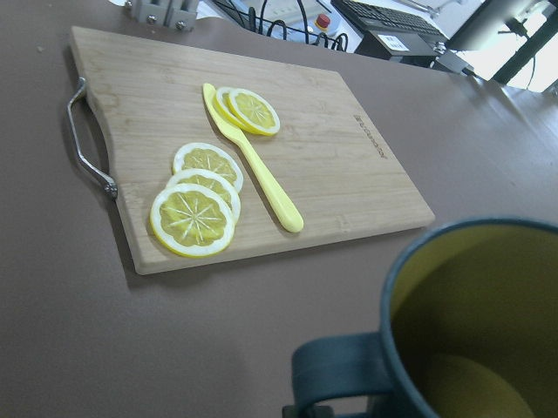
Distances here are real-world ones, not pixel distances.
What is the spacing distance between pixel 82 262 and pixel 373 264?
24.8cm

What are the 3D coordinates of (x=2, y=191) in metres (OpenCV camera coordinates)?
(-0.175, -0.013, 0.256)

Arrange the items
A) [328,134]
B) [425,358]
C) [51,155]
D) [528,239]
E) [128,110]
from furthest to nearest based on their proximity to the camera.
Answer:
[328,134]
[128,110]
[51,155]
[425,358]
[528,239]

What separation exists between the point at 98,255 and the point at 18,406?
0.093 metres

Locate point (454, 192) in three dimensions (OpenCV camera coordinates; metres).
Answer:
(0.234, -0.026, 0.542)

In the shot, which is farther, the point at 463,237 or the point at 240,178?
the point at 240,178

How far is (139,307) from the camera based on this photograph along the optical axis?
0.253 meters

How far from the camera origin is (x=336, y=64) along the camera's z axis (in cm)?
59.6

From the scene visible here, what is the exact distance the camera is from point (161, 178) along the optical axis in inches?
11.80

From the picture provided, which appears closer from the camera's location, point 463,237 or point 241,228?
point 463,237

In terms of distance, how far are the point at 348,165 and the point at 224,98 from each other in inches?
5.70

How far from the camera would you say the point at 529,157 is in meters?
0.767

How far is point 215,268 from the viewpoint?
296 millimetres

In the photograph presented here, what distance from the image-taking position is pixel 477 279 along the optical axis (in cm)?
14.9

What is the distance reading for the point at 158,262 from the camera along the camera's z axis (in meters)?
0.260

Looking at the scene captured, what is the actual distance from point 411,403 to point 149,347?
0.612 feet

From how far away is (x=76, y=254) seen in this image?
0.254 metres

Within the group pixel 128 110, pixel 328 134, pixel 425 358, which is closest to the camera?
pixel 425 358

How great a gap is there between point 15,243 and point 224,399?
156 mm

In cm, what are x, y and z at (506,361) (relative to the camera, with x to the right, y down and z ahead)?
(9.2, 6.1, 16.4)

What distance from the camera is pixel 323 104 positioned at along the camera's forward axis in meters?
0.479

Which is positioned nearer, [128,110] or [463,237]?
[463,237]

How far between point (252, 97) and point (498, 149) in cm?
51.5
